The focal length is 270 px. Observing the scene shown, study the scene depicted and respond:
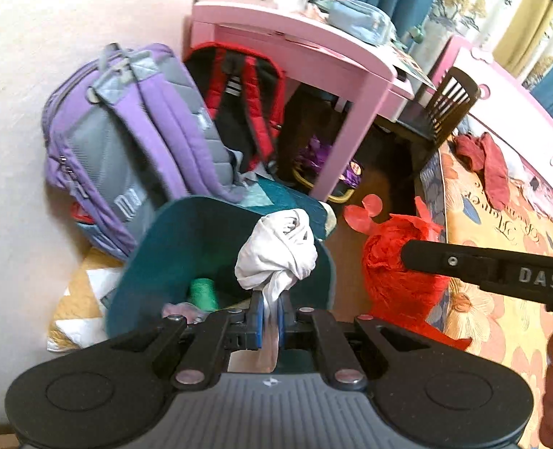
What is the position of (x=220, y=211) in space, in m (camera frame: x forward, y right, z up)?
(0.336, -0.071, 0.016)

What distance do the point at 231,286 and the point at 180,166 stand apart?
0.246 meters

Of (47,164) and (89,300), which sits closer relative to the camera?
(47,164)

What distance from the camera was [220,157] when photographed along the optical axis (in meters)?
0.589

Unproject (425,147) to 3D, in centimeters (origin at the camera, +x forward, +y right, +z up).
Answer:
(111.5, 70.9, 37.2)

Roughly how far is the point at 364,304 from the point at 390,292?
3.086ft

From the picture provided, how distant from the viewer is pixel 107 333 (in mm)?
209

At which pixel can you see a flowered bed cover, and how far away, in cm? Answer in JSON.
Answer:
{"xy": [489, 223], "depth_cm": 88.2}

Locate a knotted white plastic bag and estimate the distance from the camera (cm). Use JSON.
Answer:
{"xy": [278, 250], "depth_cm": 14.5}

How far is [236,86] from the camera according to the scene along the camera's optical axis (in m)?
0.575

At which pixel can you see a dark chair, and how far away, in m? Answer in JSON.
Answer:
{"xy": [443, 108], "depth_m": 1.077}

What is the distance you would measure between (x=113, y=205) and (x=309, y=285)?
1.041ft

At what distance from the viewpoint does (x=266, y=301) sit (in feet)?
0.439

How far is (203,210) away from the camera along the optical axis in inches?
13.27

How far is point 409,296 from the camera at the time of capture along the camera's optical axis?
15.0cm

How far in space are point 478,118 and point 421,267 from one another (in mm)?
1808

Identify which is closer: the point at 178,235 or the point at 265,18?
the point at 178,235

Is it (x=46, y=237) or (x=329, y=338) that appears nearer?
(x=329, y=338)

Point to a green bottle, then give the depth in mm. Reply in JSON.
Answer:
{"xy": [202, 293], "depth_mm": 480}

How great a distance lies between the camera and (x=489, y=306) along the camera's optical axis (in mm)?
649

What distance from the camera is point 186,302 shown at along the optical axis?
48.8cm

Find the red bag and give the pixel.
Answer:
(399,266)

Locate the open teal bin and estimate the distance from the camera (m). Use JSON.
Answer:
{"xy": [172, 245], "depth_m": 0.350}
